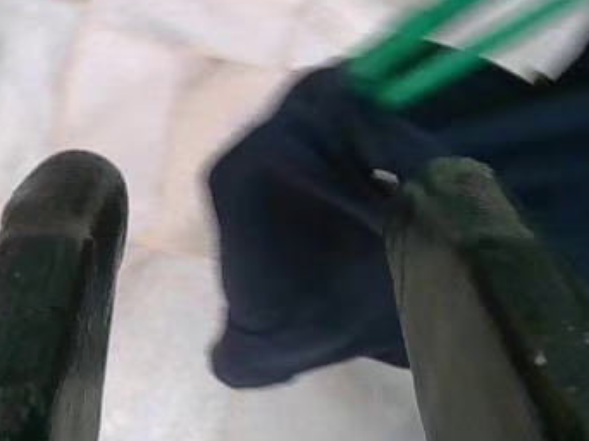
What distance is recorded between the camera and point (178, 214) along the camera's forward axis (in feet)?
2.63

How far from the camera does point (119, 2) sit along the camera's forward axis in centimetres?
85.0

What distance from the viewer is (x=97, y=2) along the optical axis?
84.8 cm

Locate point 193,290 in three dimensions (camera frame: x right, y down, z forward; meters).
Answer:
(-0.114, 0.078, 0.780)

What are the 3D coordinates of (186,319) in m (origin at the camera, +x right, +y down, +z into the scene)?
(-0.120, 0.110, 0.772)

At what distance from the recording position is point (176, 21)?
84.7 cm

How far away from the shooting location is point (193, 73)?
83.6cm

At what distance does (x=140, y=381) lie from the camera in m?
0.76

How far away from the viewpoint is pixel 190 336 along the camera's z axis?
76.9 cm

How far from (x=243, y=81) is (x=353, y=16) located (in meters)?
0.16

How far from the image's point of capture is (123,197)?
3.93 inches

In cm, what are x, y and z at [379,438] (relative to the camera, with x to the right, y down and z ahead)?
(8.6, 22.5, 75.0)

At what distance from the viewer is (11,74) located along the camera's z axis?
0.82m
